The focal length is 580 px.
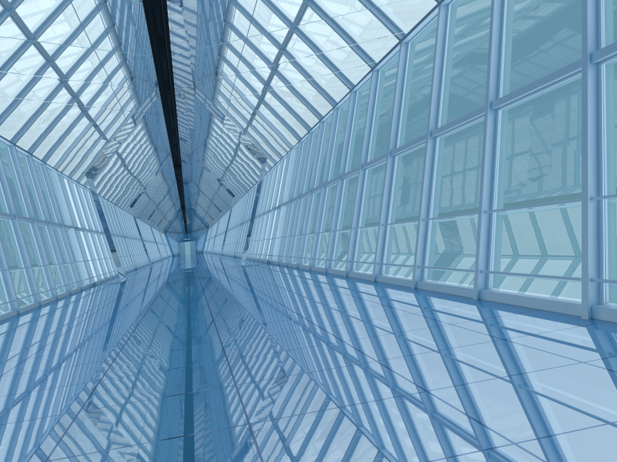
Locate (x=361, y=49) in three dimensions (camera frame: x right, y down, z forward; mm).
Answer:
(1057, -3467, 11136)

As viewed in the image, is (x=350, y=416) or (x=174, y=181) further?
(x=174, y=181)

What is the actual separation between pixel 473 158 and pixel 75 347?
3070cm

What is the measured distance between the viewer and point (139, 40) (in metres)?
7.27

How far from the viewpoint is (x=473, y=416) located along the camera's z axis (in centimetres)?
321

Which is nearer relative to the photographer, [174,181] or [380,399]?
[380,399]

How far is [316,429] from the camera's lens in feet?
10.9

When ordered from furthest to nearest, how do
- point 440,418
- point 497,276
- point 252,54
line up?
point 497,276 > point 252,54 > point 440,418

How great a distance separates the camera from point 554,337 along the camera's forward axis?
4738mm

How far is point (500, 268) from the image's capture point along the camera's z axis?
34.9 metres

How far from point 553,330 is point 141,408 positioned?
307 cm

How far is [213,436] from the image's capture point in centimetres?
343

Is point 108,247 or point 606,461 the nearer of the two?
point 606,461

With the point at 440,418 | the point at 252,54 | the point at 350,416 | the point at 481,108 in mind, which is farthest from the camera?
the point at 252,54

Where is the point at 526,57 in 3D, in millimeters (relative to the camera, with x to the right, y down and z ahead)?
(16019, -12224, 41178)

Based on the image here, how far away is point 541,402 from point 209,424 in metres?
1.74

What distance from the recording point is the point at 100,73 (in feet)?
29.5

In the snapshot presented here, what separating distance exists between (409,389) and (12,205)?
47.5 feet

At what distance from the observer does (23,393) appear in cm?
512

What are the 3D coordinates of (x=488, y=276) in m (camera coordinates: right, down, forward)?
(2.07, 0.49, 7.24)

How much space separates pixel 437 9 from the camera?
9708mm

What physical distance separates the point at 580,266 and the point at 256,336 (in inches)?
1489

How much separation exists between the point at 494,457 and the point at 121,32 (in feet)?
20.5
